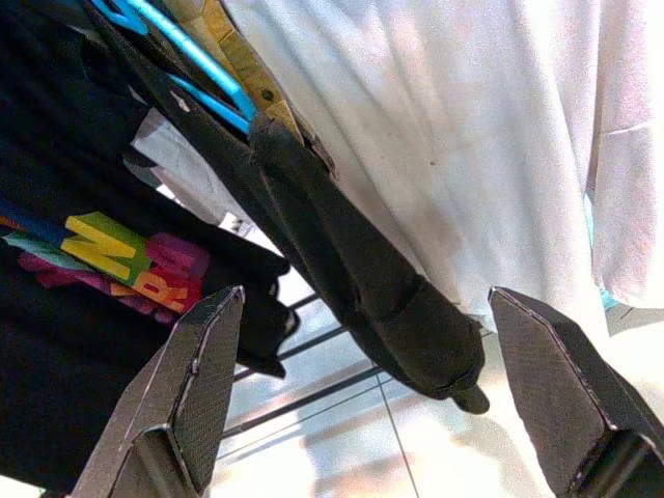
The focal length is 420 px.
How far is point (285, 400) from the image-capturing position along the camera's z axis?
0.899 m

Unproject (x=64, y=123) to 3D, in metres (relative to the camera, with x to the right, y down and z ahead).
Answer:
(-0.280, -0.120, 0.439)

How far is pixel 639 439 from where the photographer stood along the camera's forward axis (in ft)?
0.209

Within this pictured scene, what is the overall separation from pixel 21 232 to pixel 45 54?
170 millimetres

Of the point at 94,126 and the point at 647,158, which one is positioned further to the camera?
the point at 94,126

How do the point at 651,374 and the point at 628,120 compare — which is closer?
the point at 628,120

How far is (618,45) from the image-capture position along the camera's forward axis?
234mm

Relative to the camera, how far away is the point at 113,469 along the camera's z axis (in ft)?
0.204

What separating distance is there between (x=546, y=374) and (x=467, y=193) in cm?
34.6

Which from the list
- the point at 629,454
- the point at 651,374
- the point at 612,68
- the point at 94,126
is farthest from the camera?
the point at 651,374

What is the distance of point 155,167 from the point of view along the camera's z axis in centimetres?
52.1

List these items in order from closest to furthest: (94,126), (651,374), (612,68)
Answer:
1. (612,68)
2. (94,126)
3. (651,374)

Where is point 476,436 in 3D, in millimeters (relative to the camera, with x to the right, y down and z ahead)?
(246, 335, 707)

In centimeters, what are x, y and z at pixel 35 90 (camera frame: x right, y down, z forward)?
(-29.0, -14.5, 41.1)

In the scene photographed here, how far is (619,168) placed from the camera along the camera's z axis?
0.303 meters

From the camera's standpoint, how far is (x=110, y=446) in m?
0.064

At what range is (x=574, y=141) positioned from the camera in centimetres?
30.0

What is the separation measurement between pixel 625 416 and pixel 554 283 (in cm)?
39.2

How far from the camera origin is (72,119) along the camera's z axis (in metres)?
0.439

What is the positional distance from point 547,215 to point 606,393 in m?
0.326

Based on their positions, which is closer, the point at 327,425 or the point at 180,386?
the point at 180,386

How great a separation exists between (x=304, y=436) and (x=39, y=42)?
0.767 metres

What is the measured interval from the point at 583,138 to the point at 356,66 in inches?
6.80
